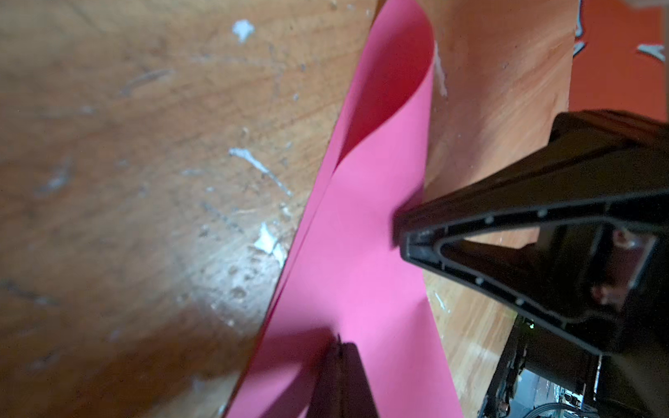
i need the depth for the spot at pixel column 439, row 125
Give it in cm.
13.2 centimeters.
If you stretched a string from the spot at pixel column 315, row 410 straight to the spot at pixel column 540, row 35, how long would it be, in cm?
31.6 centimeters.
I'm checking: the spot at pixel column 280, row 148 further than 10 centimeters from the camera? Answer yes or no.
No.
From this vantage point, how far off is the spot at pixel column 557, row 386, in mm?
330 millimeters.
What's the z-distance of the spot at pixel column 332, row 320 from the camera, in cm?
9.7 centimeters.
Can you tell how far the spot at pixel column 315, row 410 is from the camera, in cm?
6.8 centimeters.
